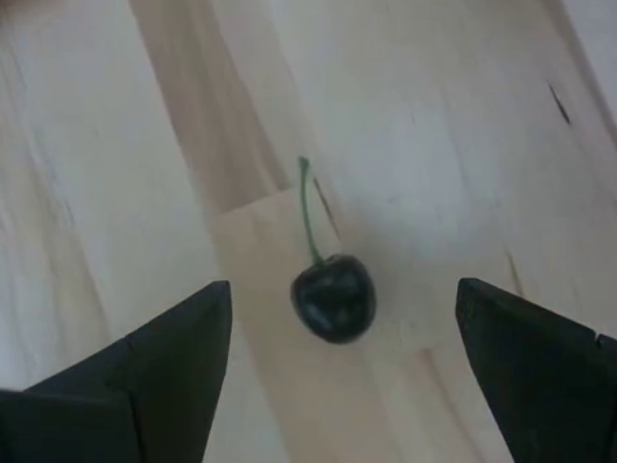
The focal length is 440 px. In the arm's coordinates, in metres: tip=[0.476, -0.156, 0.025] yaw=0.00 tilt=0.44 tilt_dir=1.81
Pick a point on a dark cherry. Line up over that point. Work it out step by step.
Dark cherry: pixel (332, 297)
Where the gripper would land: (346, 289)
Error right in the image ≈ -0.004 m
Error up in the image ≈ -0.002 m
Image right, in the arm's axes = (cos(yaw), sin(yaw)) = (cos(0.00), sin(0.00)) = (1.000, 0.000)
Image up, in the arm's axes = (-sin(yaw), cos(yaw)) = (0.000, 1.000)
Move = error right · image right + error up · image up = -0.004 · (1.000, 0.000) + (-0.002) · (0.000, 1.000) = (-0.004, -0.002) m
New position = tip + move = (0.476, -0.156) + (-0.004, -0.002) = (0.472, -0.158) m
Distance to move = √((-0.004)² + (-0.002)²) = 0.004 m
Lined up before moving (within 0.02 m)? 0.004 < 0.02, so yes
